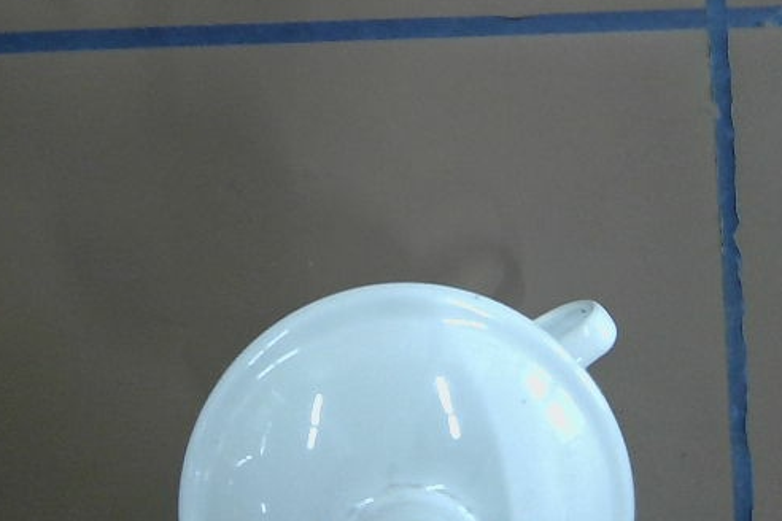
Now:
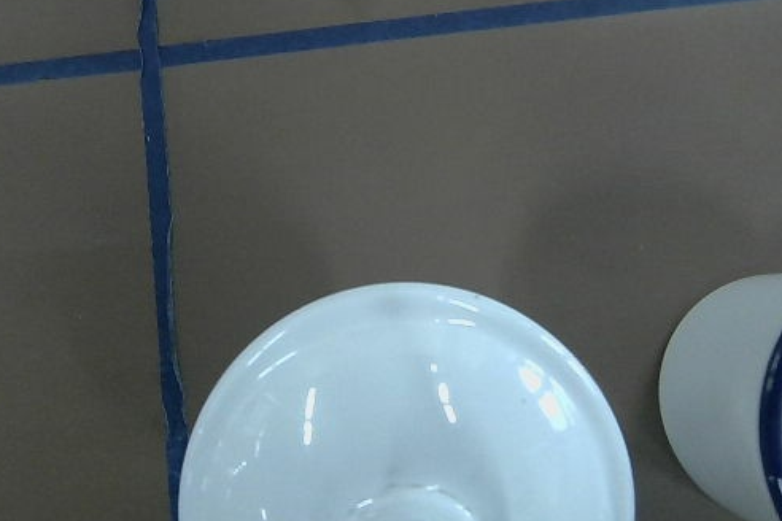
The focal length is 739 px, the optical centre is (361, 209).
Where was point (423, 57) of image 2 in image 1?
[129, 69]
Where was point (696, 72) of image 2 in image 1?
[381, 103]
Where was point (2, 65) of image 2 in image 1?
out of view
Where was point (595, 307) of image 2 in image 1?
[266, 312]
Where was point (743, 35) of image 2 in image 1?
[428, 71]
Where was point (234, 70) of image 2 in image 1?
out of view
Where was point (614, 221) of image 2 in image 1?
[291, 236]
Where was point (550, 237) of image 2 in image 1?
[232, 246]
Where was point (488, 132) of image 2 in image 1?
[184, 145]
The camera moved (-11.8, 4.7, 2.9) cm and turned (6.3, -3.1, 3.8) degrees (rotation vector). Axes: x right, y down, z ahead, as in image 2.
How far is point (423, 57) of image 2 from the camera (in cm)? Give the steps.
Match in image 1: (129, 69)
Lens distortion: small
Without the rotation = (129, 69) rotated by (-6.3, 3.1, -3.8) degrees = (169, 167)
Disparity in x = 169 - 423 = -254 px
Pixels from centre = 169 - 361 = -192 px
Depth = (focal length × move right - pixels from centre × move ahead) / disparity = (739 × (-11.8) - (-192) × 2.9) / (-254) = (-8720.2 - (-556.8)) / (-254) = -8163.4 / (-254) = 32.1 cm
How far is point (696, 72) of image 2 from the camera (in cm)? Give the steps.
Match in image 1: (381, 103)
Lens distortion: small
Without the rotation = (381, 103) rotated by (-6.3, 3.1, -3.8) degrees = (416, 182)
Disparity in x = 416 - 696 = -280 px
Pixels from centre = 416 - 361 = 55 px
Depth = (focal length × move right - pixels from centre × move ahead) / disparity = (739 × (-11.8) - 55 × 2.9) / (-280) = (-8720.2 - 159.5) / (-280) = -8879.7 / (-280) = 31.7 cm
